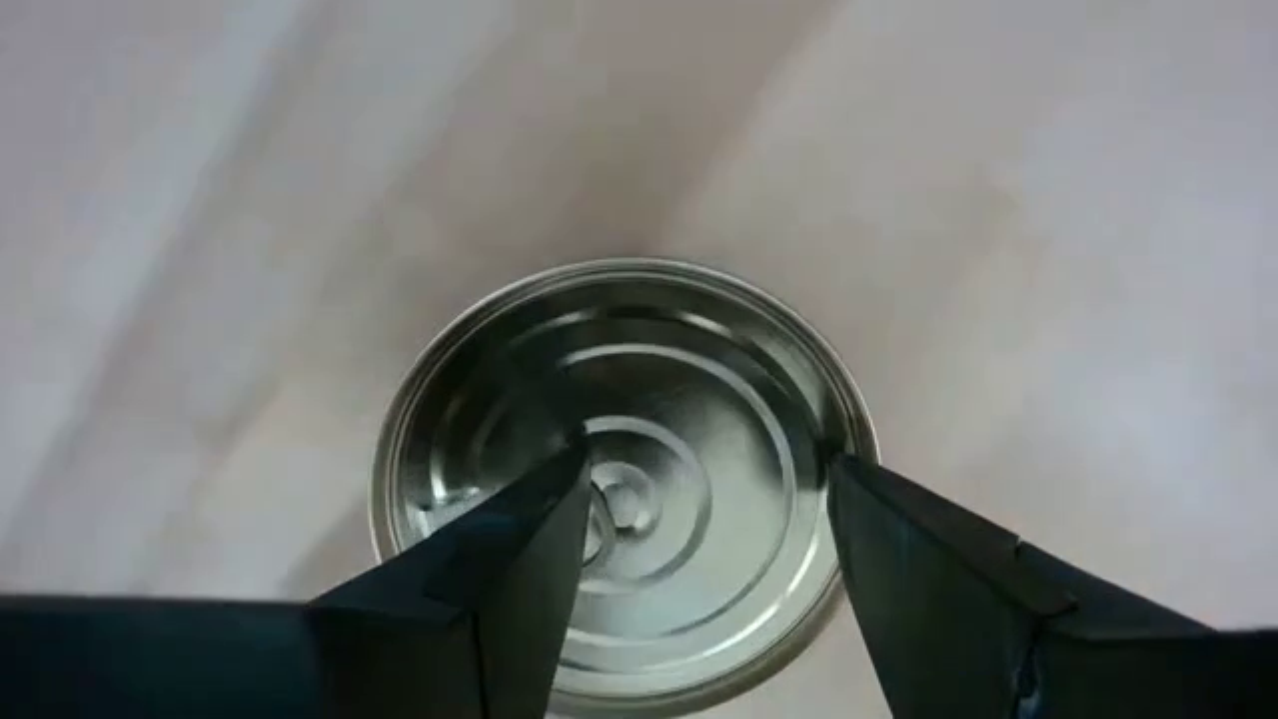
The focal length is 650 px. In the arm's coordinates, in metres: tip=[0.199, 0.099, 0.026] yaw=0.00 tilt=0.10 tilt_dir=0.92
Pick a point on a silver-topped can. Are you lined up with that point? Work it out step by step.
Silver-topped can: pixel (624, 476)
Spot straight below the gripper: (695, 455)
Error right in the picture ≈ -0.013 m
Error up in the picture ≈ -0.003 m
Picture right, in the arm's axes = (cos(yaw), sin(yaw)) = (cos(0.00), sin(0.00)) = (1.000, 0.000)
Picture up, in the arm's axes = (-sin(yaw), cos(yaw)) = (0.000, 1.000)
Move = error right × picture right + error up × picture up = -0.013 × (1.000, 0.000) + (-0.003) × (0.000, 1.000) = (-0.013, -0.003) m
New position = tip + move = (0.199, 0.099) + (-0.013, -0.003) = (0.186, 0.096) m
Length of the move = √((-0.013)² + (-0.003)²) = 0.013 m
Lined up (within 0.02 m)? 0.013 < 0.02, so yes
